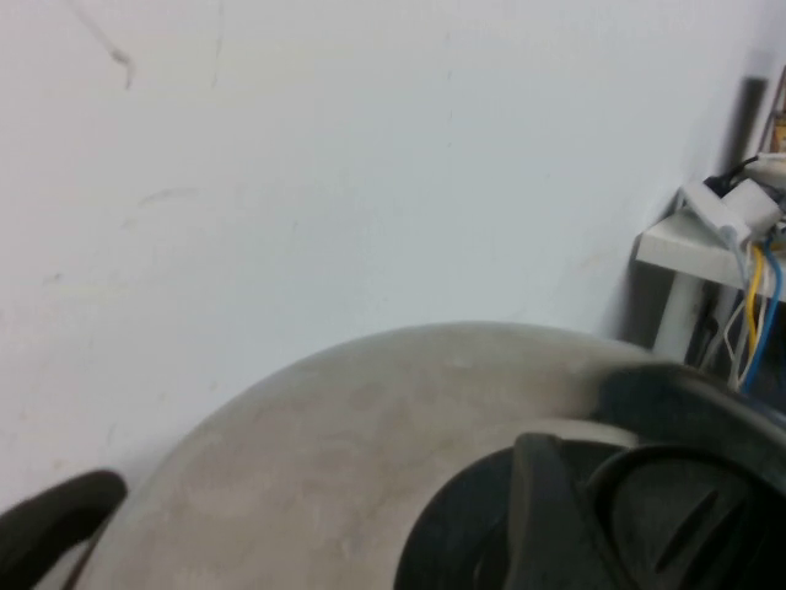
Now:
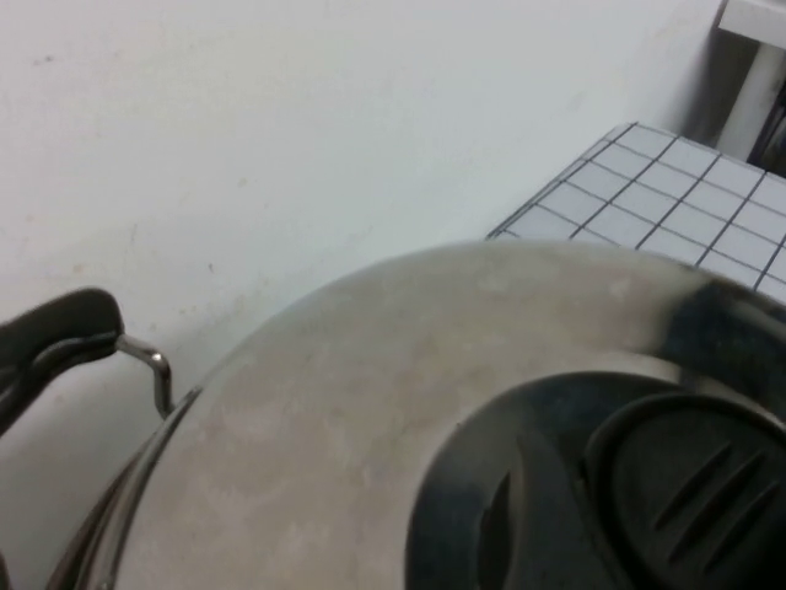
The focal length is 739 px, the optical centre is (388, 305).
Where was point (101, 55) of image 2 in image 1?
[102, 276]
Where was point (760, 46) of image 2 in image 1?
[675, 275]
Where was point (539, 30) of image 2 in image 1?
[476, 260]
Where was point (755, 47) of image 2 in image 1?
[671, 277]
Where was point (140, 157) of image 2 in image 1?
[126, 363]
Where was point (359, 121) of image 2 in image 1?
[320, 334]
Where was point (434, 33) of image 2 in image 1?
[384, 262]
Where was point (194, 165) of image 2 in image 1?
[172, 370]
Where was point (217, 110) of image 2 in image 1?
[196, 322]
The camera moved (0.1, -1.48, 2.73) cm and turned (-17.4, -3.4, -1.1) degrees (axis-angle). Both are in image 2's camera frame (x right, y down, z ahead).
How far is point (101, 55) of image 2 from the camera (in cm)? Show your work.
In image 1: (102, 276)
Lens distortion: small
Without the rotation = (102, 276) rotated by (17.4, 3.4, 1.1) degrees = (139, 39)
Shift in x = 139 - 101 = 38 px
Pixels from centre = 139 - 388 = -249 px
Depth = (focal length × move right - pixels from centre × move ahead) / shift = (739 × 0.1 - (-249) × 2.73) / 38 = (73.9 - (-679.77)) / 38 = 753.67 / 38 = 19.8 cm
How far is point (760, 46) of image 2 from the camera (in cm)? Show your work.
In image 1: (675, 275)
Lens distortion: small
Without the rotation = (675, 275) rotated by (17.4, 3.4, 1.1) degrees = (749, 43)
Shift in x = 749 - 760 = -11 px
Pixels from centre = 749 - 388 = 361 px
Depth = (focal length × move right - pixels from centre × move ahead) / shift = (739 × 0.1 - 361 × 2.73) / (-11) = (73.9 - 985.53) / (-11) = -911.63 / (-11) = 82.9 cm
